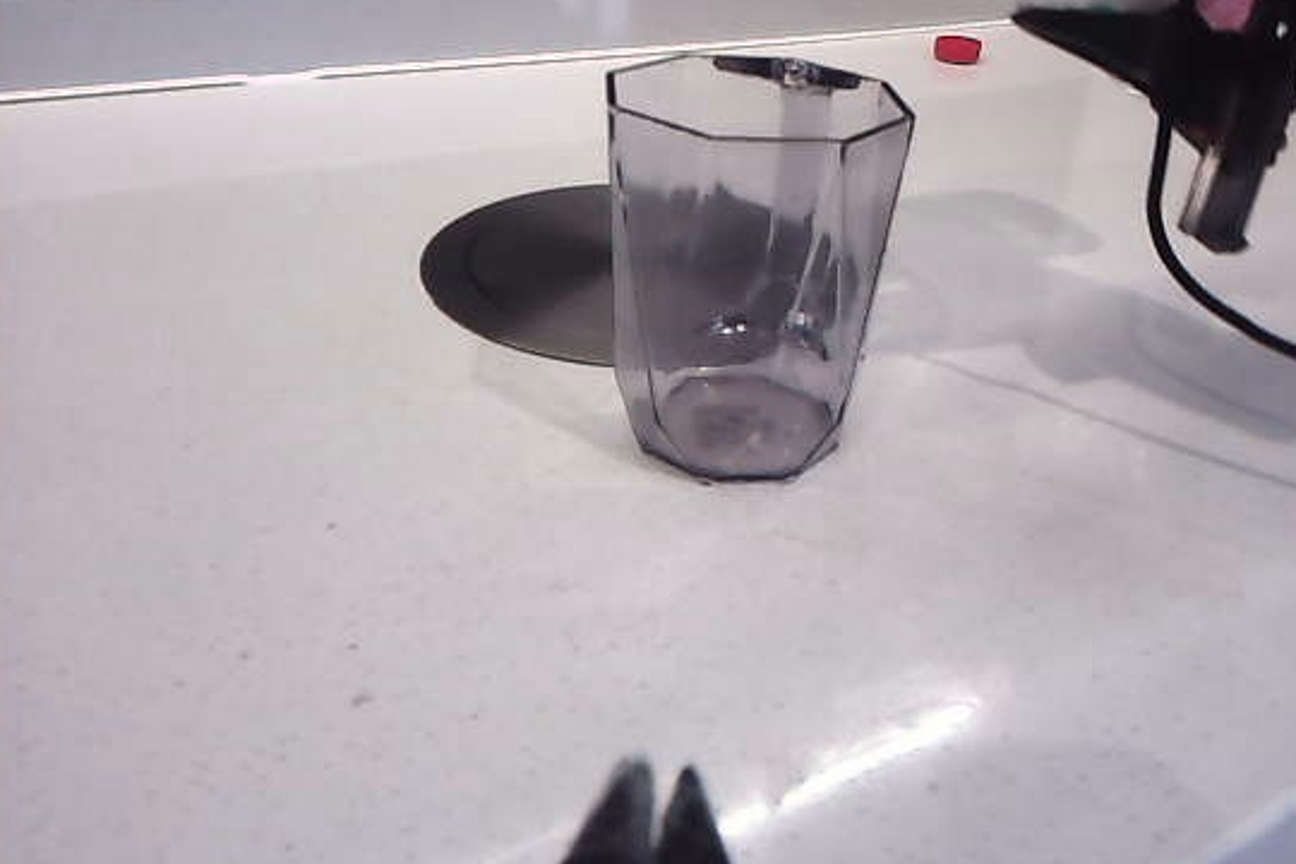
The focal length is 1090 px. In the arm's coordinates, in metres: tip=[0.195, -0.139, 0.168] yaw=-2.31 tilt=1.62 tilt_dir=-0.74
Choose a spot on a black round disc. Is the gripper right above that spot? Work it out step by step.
Black round disc: at (519, 272)
Going straight down, the gripper lands: below the image
Gap right in the image ≈ -0.084 m
Gap up in the image ≈ 0.317 m
Image right, in the arm's axes = (cos(yaw), sin(yaw)) = (cos(-2.31), sin(-2.31)) = (-0.674, -0.739)
Image up, in the arm's axes = (-sin(yaw), cos(yaw)) = (0.739, -0.674)
Move = gap right × image right + gap up × image up = -0.084 × (-0.674, -0.739) + 0.317 × (0.739, -0.674) = (0.291, -0.152) m
New position = tip + move = (0.195, -0.139) + (0.291, -0.152) = (0.486, -0.291) m
Length of the move = √(0.291² + (-0.152)²) = 0.328 m
Lined up (within 0.02 m)? 0.328 ≥ 0.02, so no
